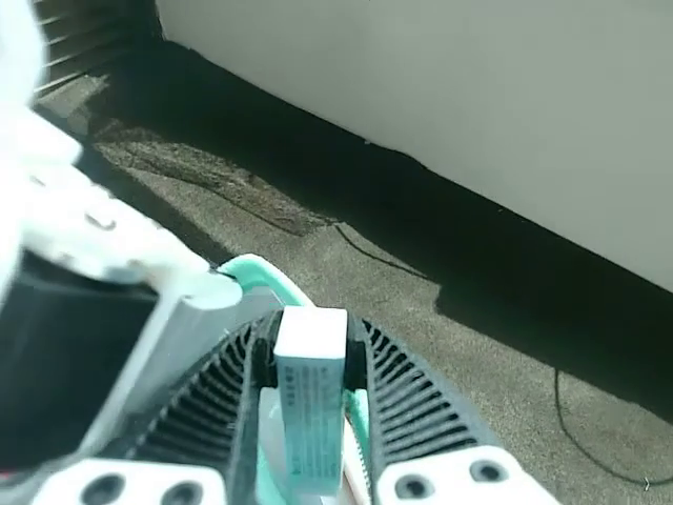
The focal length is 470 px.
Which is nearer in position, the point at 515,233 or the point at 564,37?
the point at 564,37

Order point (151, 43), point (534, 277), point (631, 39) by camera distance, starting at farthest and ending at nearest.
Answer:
point (151, 43)
point (534, 277)
point (631, 39)

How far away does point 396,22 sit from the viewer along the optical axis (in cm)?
41.2

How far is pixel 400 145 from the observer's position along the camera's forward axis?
50.1cm

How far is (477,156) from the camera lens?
44.1cm

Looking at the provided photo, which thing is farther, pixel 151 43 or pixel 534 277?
pixel 151 43

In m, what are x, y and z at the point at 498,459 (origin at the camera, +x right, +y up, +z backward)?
(0.024, -0.034, -0.079)

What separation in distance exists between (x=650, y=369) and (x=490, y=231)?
0.168 meters

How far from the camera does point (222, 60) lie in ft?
2.039

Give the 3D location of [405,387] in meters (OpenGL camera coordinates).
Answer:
(0.011, -0.028, -0.100)

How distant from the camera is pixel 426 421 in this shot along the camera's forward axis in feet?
0.295

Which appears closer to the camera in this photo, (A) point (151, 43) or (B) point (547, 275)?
(B) point (547, 275)

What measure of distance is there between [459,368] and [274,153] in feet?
1.018

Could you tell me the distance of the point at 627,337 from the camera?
0.374m

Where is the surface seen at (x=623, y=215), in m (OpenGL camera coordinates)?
(0.217, 0.030, -0.381)

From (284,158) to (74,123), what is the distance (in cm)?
26.4

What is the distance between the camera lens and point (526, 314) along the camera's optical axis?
389 mm

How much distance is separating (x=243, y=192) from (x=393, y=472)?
44.1 cm

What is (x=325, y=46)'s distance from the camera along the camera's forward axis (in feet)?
1.603

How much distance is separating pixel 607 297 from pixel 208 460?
1.297 ft

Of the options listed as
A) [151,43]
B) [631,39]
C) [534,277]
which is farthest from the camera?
[151,43]

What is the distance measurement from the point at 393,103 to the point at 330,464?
39.5cm

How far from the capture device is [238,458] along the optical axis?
0.083m
